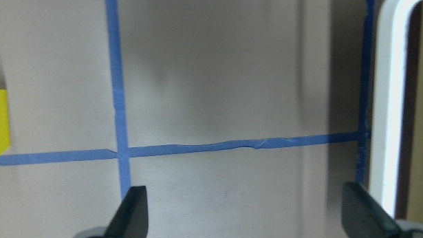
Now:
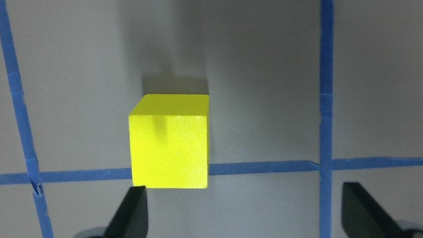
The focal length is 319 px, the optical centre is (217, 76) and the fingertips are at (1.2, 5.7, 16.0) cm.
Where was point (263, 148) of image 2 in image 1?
[60, 139]
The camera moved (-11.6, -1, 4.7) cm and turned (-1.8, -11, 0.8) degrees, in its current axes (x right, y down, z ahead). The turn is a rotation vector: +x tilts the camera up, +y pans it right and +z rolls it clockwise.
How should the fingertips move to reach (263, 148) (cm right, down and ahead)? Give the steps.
In image 1: (60, 139)
Lens distortion: small
Without the rotation = (60, 139) rotated by (1.8, 11, -0.8) degrees = (132, 126)
Disparity in x = 132 − 263 = -131 px
Pixels from centre = 132 − 217 = -85 px
Depth = (focal length × move right − pixels from centre × move ahead) ÷ disparity = (319 × (-11.6) − (-85) × 4.7) ÷ (-131) = (-3700.4 − (-399.5)) ÷ (-131) = -3300.9 ÷ (-131) = 25.2 cm
Right of the camera = (x − centre x) × depth ÷ focal length = (263 − 217) × 25.2 ÷ 319 = 3.6 cm
Down from the camera = (y − centre y) × depth ÷ focal length = (148 − 76) × 25.2 ÷ 319 = 5.7 cm
From the fingertips = (right, down, depth) − fingertips = (3.6, 5.7, 25.2) − (1.2, 5.7, 16.0) = (2.4, 0.0, 9.2) cm
If I closed now, would that point be between the fingertips? no
